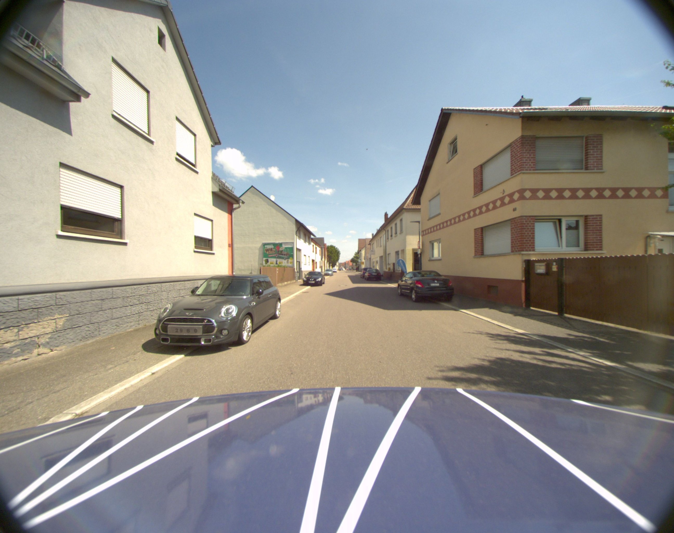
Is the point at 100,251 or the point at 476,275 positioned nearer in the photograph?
the point at 100,251

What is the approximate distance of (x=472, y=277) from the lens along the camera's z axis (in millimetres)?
11198

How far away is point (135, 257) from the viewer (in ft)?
19.8

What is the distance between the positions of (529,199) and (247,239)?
26219 millimetres

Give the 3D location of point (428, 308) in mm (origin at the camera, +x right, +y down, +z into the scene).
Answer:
(3782, 1625, 9904)

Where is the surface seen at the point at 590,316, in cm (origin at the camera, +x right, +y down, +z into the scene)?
(645, 121, 607)

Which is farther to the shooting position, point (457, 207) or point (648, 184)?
point (457, 207)

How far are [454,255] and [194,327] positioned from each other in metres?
12.6

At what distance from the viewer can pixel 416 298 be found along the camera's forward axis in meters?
10.3

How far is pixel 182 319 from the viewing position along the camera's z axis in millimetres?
4388

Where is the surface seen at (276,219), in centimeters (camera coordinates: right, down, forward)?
(-716, -575, 2746)

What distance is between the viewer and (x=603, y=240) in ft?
27.0

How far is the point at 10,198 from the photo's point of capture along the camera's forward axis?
3.75m

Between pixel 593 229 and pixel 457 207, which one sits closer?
pixel 593 229

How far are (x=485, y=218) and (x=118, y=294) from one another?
12667mm

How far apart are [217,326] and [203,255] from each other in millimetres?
5623

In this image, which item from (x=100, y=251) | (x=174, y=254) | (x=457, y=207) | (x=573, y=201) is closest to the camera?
(x=100, y=251)

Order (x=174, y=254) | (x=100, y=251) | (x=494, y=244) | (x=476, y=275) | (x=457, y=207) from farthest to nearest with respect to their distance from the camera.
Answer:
(x=457, y=207) > (x=476, y=275) > (x=494, y=244) > (x=174, y=254) > (x=100, y=251)

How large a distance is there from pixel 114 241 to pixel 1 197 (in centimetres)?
194

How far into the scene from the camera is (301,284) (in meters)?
24.1

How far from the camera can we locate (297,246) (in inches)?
1111

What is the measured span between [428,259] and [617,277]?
11.1 metres

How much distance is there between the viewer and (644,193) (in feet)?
27.0
